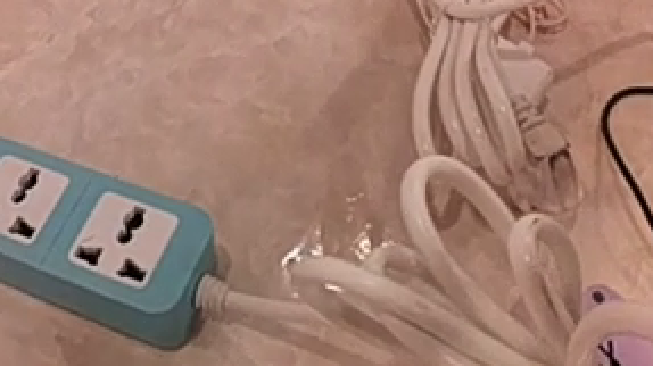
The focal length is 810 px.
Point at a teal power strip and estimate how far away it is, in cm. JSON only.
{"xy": [103, 248], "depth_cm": 30.4}
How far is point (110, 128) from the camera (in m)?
0.368
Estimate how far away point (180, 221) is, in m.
0.308
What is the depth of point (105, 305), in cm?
30.4
